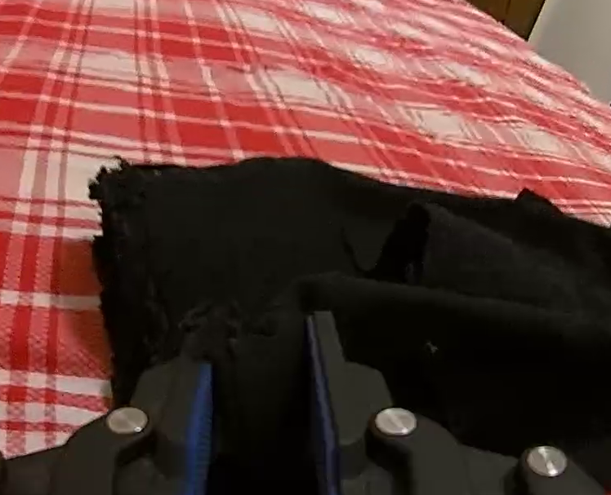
Prompt: Need the farther of point (223, 64) and point (531, 80) from the camera. Use a full sentence.
Response: Looking at point (223, 64) and point (531, 80), the one further back is point (531, 80).

Prompt: How much farther than point (18, 477) is point (24, 449) from the camera? No need to be exact. Use a full sentence.
Response: Seen from the camera, point (24, 449) lies further off than point (18, 477) by about 7 cm.

Prompt: How far does point (186, 444) lie from the point of view of this shot? No need to be exact. Use a full sentence.
Response: The camera sees point (186, 444) at a depth of 8 cm.

